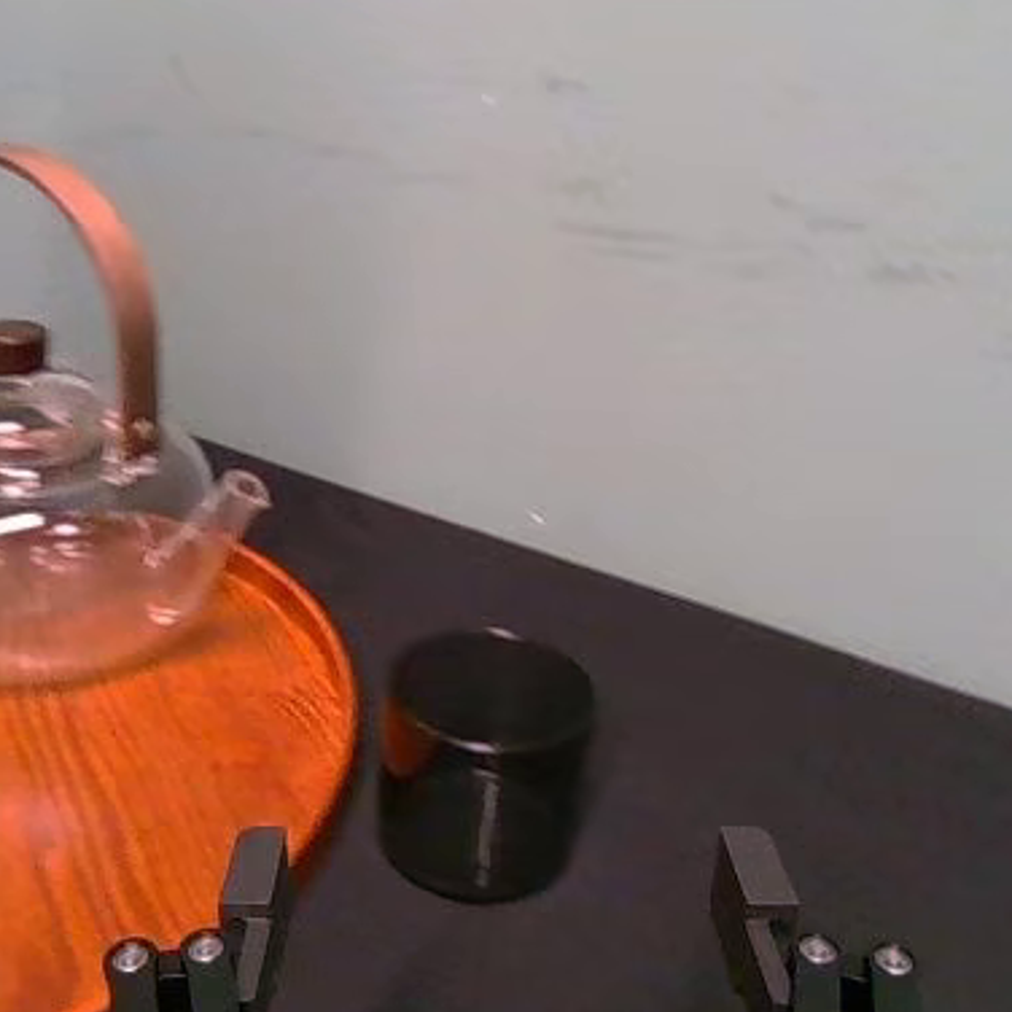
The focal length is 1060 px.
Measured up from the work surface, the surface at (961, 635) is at 1.8cm.
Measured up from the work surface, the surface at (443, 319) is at 10.3cm.
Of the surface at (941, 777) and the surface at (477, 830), the surface at (941, 777) is lower.
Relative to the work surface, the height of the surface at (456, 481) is 1.9cm.
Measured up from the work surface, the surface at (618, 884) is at 0.0cm.
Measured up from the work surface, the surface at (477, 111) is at 20.4cm.
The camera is 23.8cm above the work surface.
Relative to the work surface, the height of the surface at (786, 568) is 2.5cm.
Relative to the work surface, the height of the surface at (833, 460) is 8.1cm.
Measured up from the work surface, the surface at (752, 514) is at 4.6cm.
